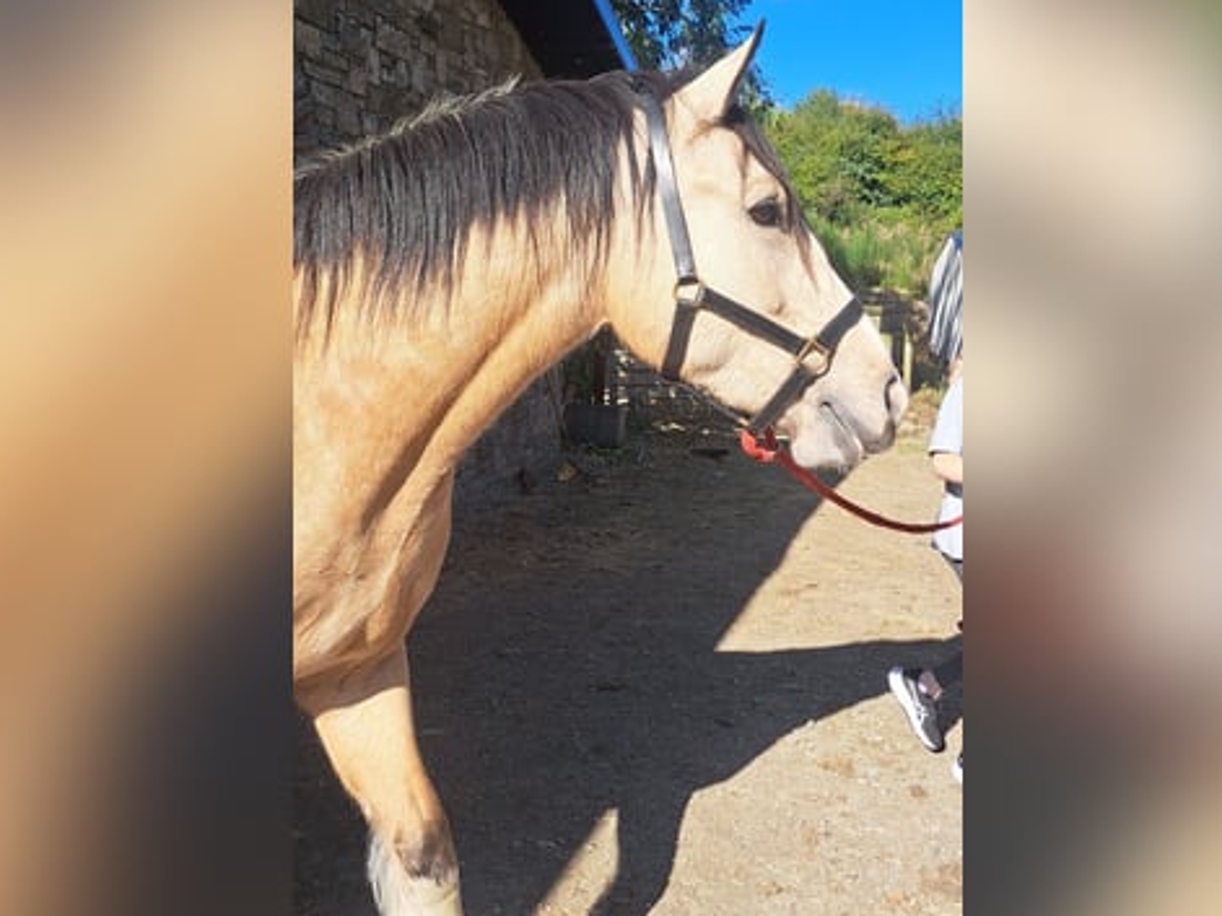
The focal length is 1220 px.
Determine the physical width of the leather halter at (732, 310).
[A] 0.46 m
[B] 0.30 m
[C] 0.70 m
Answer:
B
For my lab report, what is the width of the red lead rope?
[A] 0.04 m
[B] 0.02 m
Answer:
B
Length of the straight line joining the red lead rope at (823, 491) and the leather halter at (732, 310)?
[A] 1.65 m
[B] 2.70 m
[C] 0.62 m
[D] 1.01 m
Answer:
C
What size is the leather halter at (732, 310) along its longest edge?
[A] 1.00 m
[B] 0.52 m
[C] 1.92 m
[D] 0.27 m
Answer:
B
